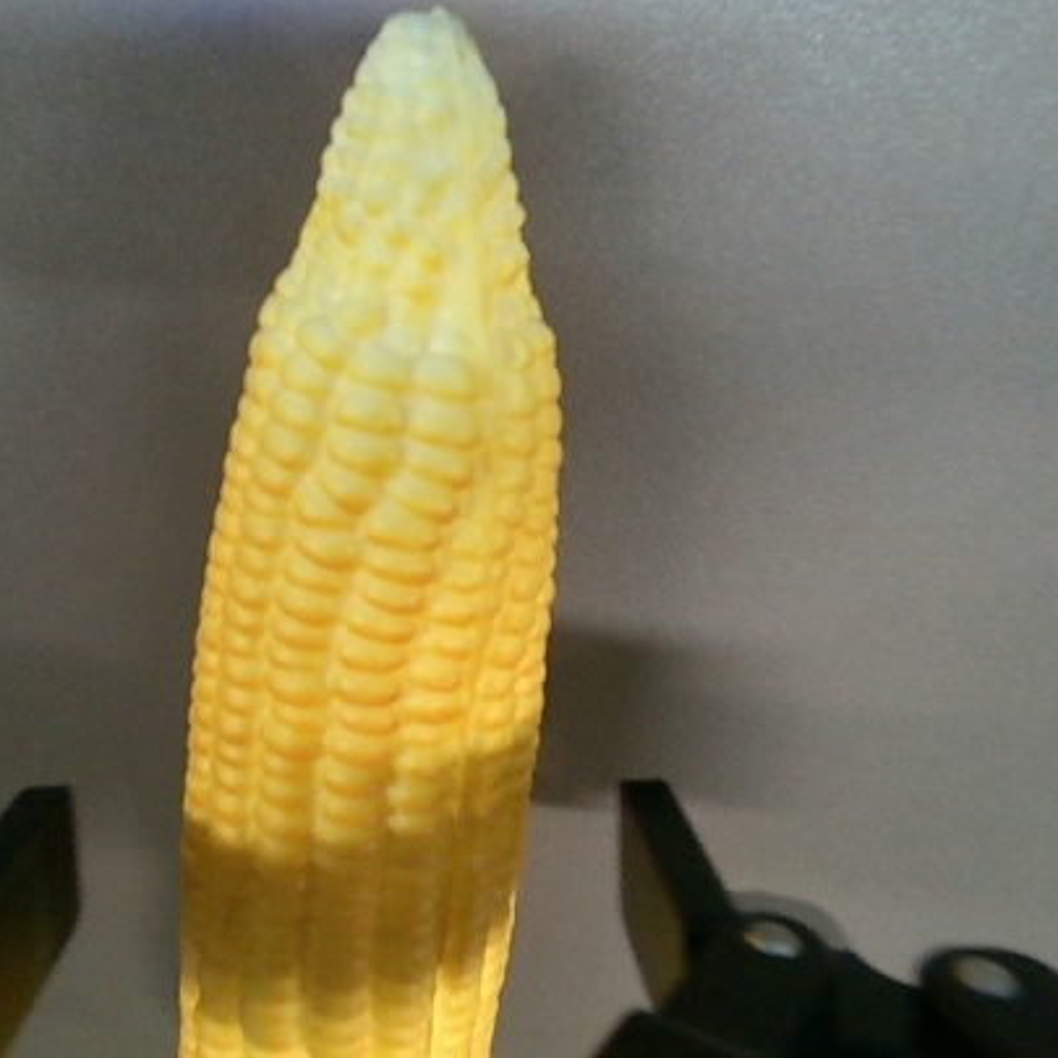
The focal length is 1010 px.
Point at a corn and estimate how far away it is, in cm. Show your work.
Location: (367, 704)
Opposite edges: (216, 524), (552, 558)
Size in pixels = √((552 − 216)² + (558 − 524)²) = 338 px
Real size ≈ 3.9 cm
Distance from the camera = focal length × real size / size in pixels = 1010 × 3.9 / 338 = 11.7 cm
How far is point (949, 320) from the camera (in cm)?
13.1
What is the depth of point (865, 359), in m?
0.134
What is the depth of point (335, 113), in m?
0.127
